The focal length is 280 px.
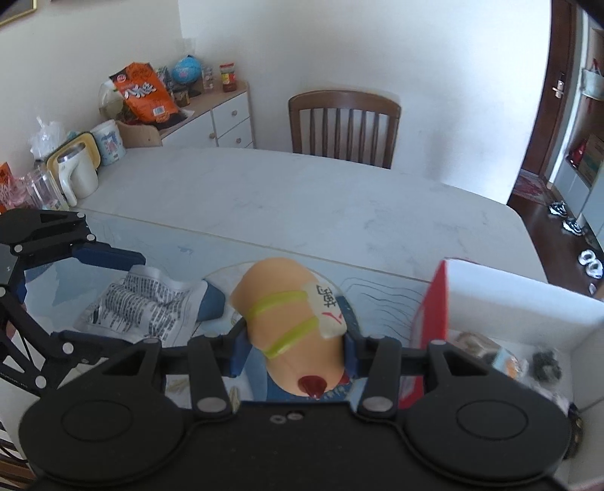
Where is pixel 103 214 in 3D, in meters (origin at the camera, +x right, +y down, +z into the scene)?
(-0.430, -0.097, 0.517)

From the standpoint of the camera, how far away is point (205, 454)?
4.1 cm

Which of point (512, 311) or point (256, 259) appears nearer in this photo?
point (512, 311)

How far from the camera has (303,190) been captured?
1.690 ft

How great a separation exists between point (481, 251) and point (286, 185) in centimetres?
37.6

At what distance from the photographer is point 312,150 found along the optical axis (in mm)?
1166

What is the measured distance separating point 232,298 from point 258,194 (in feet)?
1.326

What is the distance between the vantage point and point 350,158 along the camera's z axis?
1.171m

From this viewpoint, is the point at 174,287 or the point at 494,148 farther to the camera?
the point at 494,148

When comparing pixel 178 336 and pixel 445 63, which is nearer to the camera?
pixel 178 336

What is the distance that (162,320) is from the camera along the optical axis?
0.477 feet

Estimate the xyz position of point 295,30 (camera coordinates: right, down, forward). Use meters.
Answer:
(0.001, -0.926, 0.871)

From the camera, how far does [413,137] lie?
41.53 inches

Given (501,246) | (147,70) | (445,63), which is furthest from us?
(445,63)

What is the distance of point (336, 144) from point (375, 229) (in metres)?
0.840

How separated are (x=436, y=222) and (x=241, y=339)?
438 mm

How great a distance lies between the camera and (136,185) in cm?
58.8

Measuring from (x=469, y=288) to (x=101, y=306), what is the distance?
0.323 metres

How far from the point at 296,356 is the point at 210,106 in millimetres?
1095

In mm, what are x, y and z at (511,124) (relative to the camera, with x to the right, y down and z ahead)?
(898, -552, 808)

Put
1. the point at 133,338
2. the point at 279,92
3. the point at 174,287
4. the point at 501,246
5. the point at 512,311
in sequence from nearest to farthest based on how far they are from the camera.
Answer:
the point at 133,338 < the point at 174,287 < the point at 512,311 < the point at 501,246 < the point at 279,92

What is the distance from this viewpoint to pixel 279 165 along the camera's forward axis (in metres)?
0.588

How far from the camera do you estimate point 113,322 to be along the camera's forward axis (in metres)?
0.148
